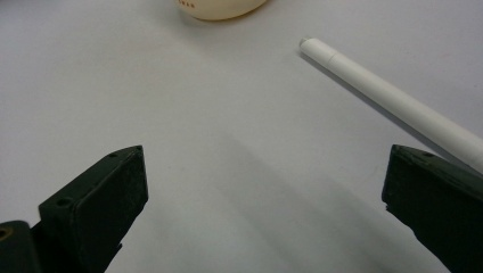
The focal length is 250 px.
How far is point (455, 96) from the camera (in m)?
0.140
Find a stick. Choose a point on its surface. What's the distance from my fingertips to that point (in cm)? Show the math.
Where the fingertips would meet: pixel (260, 150), depth ≈ 11.2 cm
Stick: pixel (386, 97), depth ≈ 14.3 cm
Forward = object depth - fingertip depth = 14.3 - 11.2 = 3.1 cm
Right of the fingertips ≈ 7.6 cm
Down from the fingertips ≈ -2.9 cm
Distance = sqrt(forward^2 + right^2 + down^2) = sqrt(3.1^2 + 7.6^2 + (-2.9)^2) = 8.7 cm
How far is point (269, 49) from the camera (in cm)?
18.6
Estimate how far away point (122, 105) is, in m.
0.185
